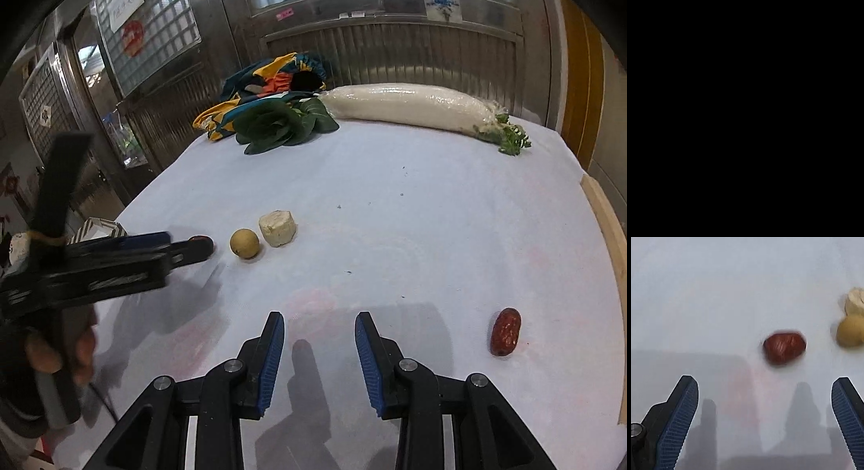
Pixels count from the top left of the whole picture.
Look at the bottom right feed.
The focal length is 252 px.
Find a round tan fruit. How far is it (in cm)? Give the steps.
Pixel: (854, 332)
Opposite edges: (854, 313), (854, 348)
Size in pixels = 348 - 313 = 35 px
True size ≈ 2.4 cm
Distance from the camera = focal length * true size / size in pixels = 252 * 2.4 / 35 = 17.3 cm
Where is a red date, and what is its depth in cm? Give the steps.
Pixel: (784, 348)
Opposite edges: (763, 354), (805, 340)
Size in pixels = sqrt((805 - 763)^2 + (354 - 340)^2) = 44 px
True size ≈ 2.8 cm
Distance from the camera = focal length * true size / size in pixels = 252 * 2.8 / 44 = 16.0 cm
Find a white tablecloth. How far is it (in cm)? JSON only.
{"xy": [694, 283], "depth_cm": 19.5}
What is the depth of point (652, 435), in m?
0.073
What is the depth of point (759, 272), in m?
0.209
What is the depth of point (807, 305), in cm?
19.5
